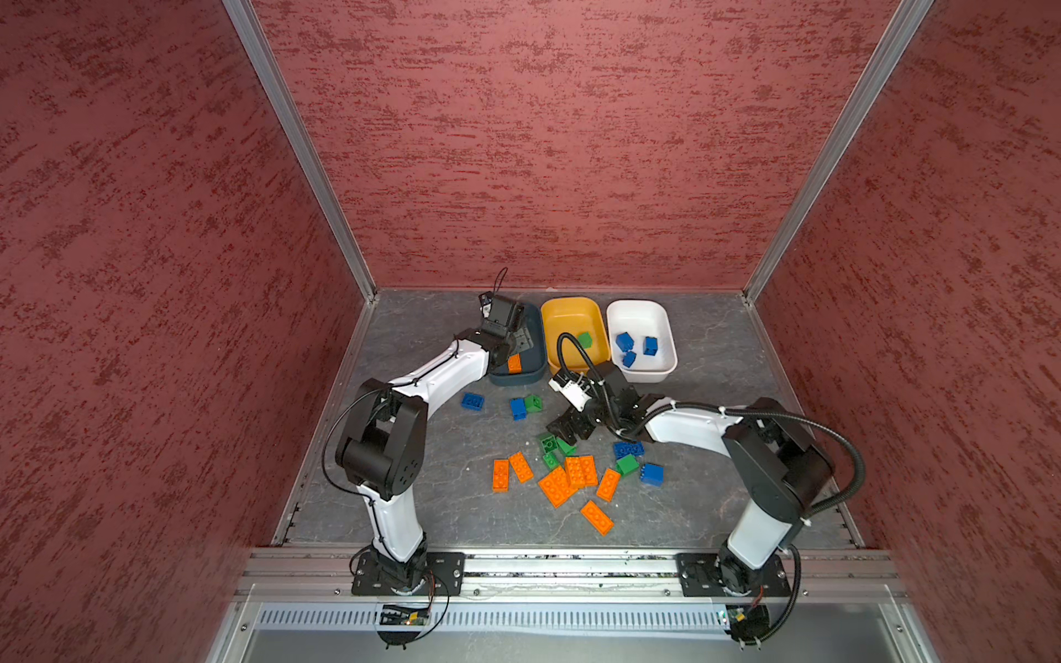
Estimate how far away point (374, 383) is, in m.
0.52
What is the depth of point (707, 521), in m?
0.83
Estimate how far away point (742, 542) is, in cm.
63.1
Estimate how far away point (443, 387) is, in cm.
57.1
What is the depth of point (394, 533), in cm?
59.3
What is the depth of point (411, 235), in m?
1.12
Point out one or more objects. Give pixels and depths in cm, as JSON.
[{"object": "orange lego right tilted", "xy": [608, 484], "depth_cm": 86.6}, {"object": "orange lego", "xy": [500, 479], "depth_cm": 86.5}, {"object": "orange lego large", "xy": [557, 487], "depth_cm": 86.3}, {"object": "orange lego", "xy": [600, 521], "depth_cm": 81.8}]
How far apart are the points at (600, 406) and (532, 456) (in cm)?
22.5
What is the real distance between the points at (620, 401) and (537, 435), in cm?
28.0
